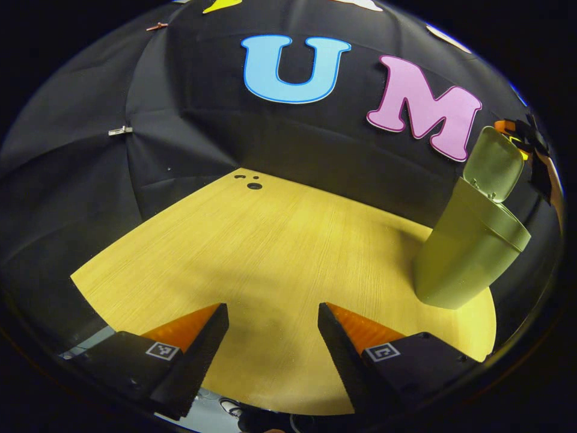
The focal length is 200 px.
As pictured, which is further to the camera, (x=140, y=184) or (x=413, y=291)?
(x=140, y=184)

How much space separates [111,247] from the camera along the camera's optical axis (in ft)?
0.959

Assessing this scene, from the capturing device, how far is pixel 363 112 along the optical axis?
459mm

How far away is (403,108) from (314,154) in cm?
34.9

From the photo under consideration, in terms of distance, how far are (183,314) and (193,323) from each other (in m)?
0.186

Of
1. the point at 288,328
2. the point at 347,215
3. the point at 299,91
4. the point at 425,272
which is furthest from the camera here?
the point at 347,215

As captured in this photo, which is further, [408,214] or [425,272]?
[408,214]

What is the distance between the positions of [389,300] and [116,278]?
555 millimetres

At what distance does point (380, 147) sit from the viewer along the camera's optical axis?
51.2 centimetres

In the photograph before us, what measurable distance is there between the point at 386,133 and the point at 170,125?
2.580 ft

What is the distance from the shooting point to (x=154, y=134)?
56.8cm

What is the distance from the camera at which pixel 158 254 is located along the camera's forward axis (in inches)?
12.68

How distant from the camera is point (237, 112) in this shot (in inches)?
22.18

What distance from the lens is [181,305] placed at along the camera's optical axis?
0.244 m

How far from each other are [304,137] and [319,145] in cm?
5.7

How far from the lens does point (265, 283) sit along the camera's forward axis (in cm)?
33.0

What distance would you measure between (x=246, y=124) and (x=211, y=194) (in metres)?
0.304

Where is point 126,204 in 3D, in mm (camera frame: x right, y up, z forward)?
(-676, 68, 599)

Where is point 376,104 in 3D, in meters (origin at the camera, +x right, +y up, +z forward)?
(0.263, 0.365, 0.428)

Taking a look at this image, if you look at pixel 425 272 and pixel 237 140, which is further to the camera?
pixel 237 140

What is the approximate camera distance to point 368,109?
446 mm

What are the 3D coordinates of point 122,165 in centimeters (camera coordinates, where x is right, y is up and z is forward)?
(-64.2, 24.3, 52.5)

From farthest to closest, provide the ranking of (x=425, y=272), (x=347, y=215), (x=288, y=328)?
(x=347, y=215) > (x=425, y=272) > (x=288, y=328)
